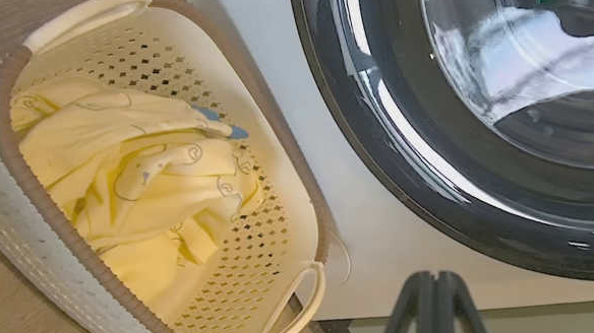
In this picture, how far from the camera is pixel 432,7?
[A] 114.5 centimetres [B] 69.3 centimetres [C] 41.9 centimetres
C
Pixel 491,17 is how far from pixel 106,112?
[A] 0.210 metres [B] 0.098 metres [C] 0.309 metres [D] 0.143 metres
C
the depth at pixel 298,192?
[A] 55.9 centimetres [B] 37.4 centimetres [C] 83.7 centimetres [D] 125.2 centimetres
A
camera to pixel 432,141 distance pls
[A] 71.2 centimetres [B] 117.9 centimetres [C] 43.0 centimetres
C
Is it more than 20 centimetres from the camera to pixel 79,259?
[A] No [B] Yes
B
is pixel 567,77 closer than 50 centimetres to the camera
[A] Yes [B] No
A
